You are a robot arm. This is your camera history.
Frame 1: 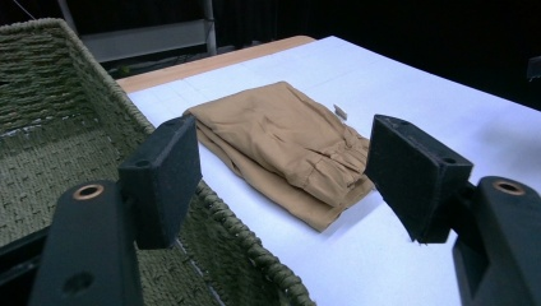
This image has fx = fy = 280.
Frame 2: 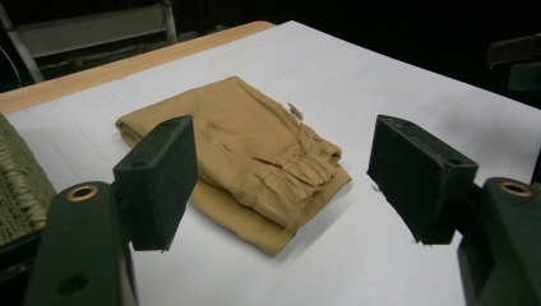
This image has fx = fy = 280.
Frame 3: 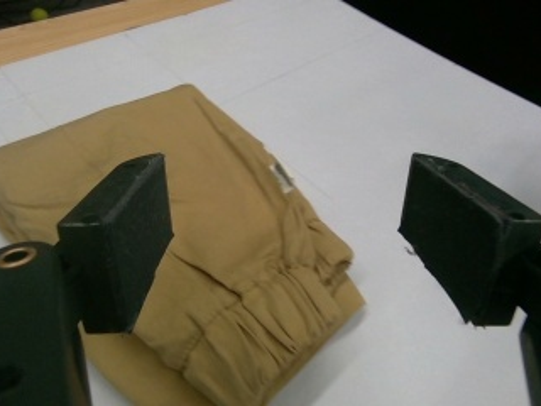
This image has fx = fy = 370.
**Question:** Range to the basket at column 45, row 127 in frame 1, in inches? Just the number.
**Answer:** 13

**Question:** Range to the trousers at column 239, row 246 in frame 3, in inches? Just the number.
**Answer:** 8

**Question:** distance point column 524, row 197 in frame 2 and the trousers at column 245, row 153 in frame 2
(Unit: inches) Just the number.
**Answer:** 9

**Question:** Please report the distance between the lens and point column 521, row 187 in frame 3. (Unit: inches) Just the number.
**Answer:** 12

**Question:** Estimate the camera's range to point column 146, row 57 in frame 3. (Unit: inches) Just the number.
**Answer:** 14

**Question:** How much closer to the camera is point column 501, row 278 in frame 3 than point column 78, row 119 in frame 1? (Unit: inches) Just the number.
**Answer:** 11

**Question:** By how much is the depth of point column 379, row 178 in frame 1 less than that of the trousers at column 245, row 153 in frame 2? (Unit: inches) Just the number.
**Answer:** 7

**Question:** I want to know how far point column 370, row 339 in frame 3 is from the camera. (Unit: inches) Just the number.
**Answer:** 8

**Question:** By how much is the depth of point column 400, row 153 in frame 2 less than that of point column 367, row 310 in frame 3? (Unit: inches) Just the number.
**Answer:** 5

